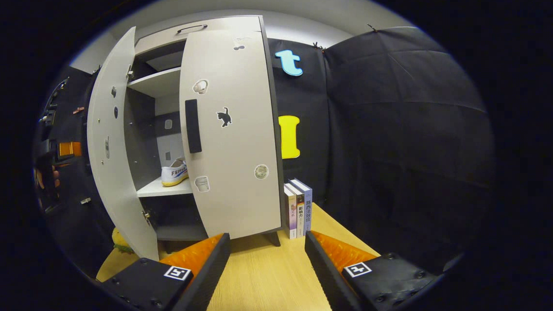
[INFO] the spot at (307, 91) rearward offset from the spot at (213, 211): 58.3 centimetres
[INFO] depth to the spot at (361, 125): 83.5 centimetres
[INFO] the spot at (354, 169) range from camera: 92.2 centimetres
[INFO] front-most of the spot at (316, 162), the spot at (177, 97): the spot at (177, 97)
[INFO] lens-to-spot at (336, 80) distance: 92.7 centimetres
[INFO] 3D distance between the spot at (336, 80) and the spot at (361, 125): 41.3 centimetres
